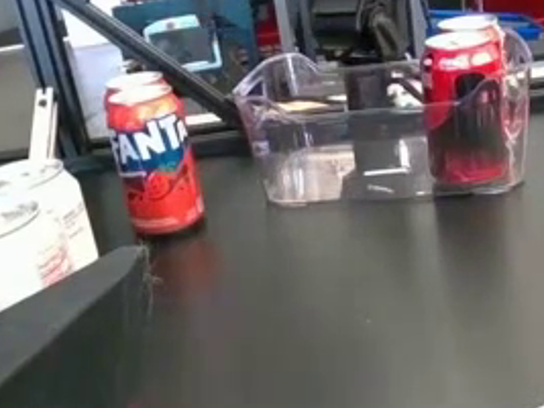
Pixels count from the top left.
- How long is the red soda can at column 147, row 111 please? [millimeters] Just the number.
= 126
